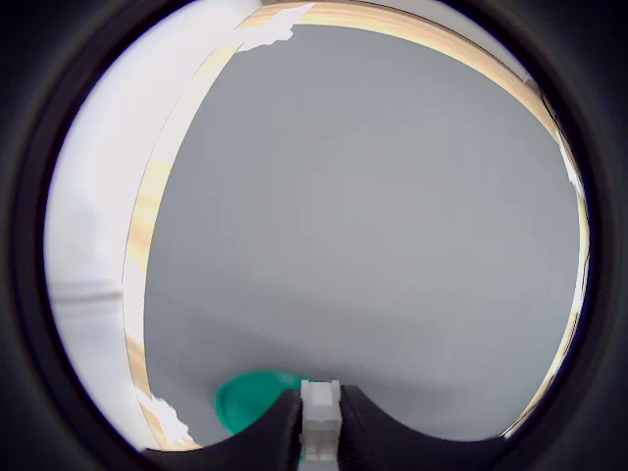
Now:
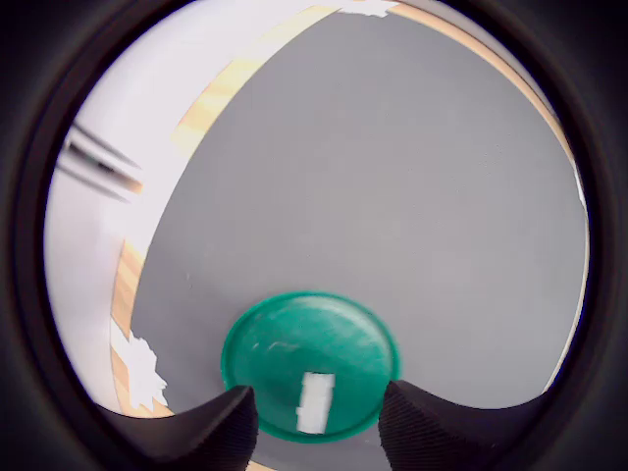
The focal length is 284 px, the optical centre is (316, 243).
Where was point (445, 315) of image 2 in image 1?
[379, 378]
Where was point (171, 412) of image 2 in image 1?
[199, 446]
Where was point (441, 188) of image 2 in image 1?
[361, 271]
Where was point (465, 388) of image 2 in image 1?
[417, 421]
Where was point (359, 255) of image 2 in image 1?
[290, 344]
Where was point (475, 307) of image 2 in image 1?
[411, 367]
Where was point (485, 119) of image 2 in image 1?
[426, 151]
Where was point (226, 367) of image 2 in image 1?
[221, 419]
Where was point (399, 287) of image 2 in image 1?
[330, 363]
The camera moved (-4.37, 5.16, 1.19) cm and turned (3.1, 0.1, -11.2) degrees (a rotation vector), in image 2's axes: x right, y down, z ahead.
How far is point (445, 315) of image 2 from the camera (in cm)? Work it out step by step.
Match in image 1: (379, 378)
Lens distortion: too large to triangulate
Estimated depth ≈ 11.5 cm
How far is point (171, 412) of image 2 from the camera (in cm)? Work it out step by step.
Match in image 1: (199, 446)
Lens distortion: too large to triangulate
Estimated depth ≈ 12.0 cm
